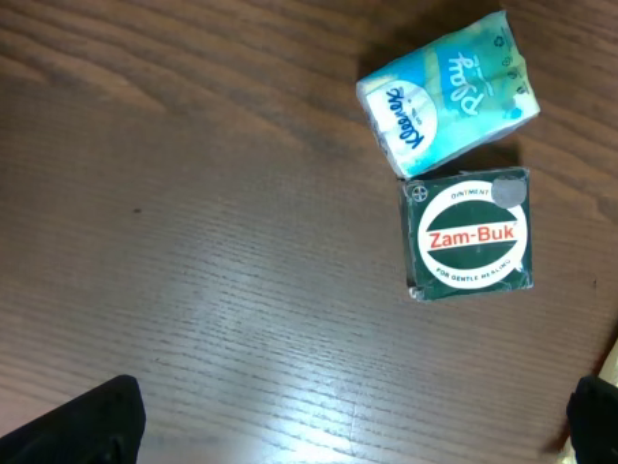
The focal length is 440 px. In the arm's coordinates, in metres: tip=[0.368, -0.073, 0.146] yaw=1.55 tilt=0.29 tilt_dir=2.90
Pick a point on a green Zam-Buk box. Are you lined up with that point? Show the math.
Green Zam-Buk box: at (465, 216)
Where the gripper would land: (333, 258)
Offset right in the picture ≈ 0.065 m
Offset up in the picture ≈ 0.027 m
Picture right, in the arm's axes = (cos(yaw), sin(yaw)) = (cos(1.55), sin(1.55)) = (0.021, 1.000)
Picture up, in the arm's axes = (-sin(yaw), cos(yaw)) = (-1.000, 0.021)
Move = offset right * picture right + offset up * picture up = 0.065 * (0.021, 1.000) + 0.027 * (-1.000, 0.021) = (-0.026, 0.066) m
New position = tip + move = (0.368, -0.073) + (-0.026, 0.066) = (0.342, -0.007) m
Length of the move = sqrt((-0.026)^2 + 0.066^2) = 0.071 m
Lined up (within 0.02 m)? 0.071 >= 0.02, so no
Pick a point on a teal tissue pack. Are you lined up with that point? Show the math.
Teal tissue pack: at (448, 97)
Where the gripper would land: (333, 258)
Offset right in the picture ≈ 0.050 m
Offset up in the picture ≈ 0.083 m
Picture right, in the arm's axes = (cos(yaw), sin(yaw)) = (cos(1.55), sin(1.55)) = (0.021, 1.000)
Picture up, in the arm's axes = (-sin(yaw), cos(yaw)) = (-1.000, 0.021)
Move = offset right * picture right + offset up * picture up = 0.050 * (0.021, 1.000) + 0.083 * (-1.000, 0.021) = (-0.082, 0.052) m
New position = tip + move = (0.368, -0.073) + (-0.082, 0.052) = (0.286, -0.021) m
Length of the move = sqrt((-0.082)^2 + 0.052^2) = 0.097 m
Lined up (within 0.02 m)? 0.097 >= 0.02, so no
